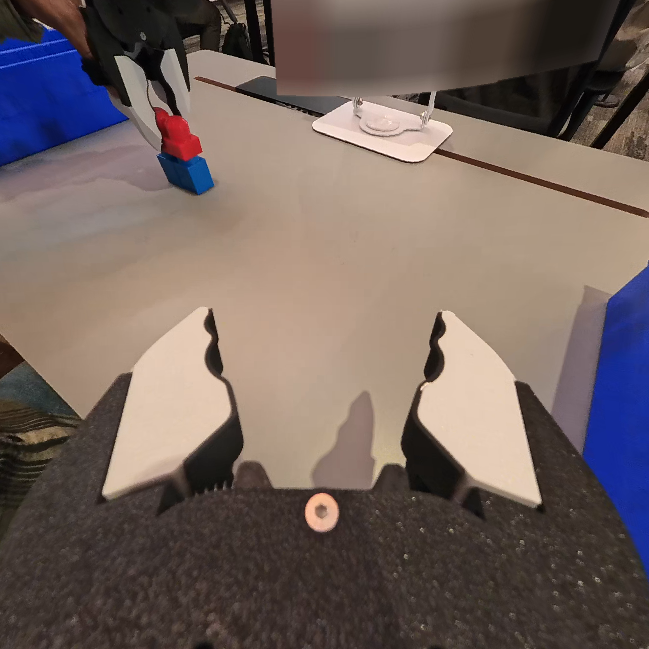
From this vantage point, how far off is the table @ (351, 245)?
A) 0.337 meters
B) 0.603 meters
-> A
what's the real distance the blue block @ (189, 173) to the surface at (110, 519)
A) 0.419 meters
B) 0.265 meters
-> A
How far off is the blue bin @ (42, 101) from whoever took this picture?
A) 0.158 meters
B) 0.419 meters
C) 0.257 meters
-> B
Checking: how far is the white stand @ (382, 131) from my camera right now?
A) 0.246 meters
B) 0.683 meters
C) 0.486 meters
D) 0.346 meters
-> C
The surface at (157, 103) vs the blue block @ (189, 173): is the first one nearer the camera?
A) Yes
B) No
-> B
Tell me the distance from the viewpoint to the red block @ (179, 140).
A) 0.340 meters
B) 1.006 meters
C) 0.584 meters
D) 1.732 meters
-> A
